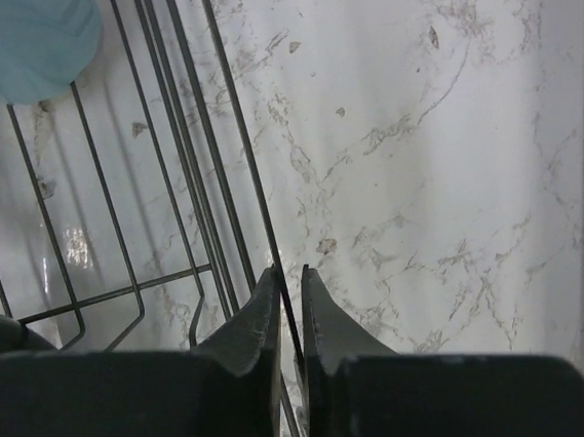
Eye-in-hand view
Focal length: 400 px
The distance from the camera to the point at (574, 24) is 275 millimetres.
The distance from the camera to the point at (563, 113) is 274 millimetres.
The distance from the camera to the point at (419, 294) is 256 millimetres.
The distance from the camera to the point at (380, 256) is 251 millimetres.
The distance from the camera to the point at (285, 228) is 240 millimetres.
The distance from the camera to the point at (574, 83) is 275 millimetres.
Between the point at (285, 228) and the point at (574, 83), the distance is 228 millimetres.
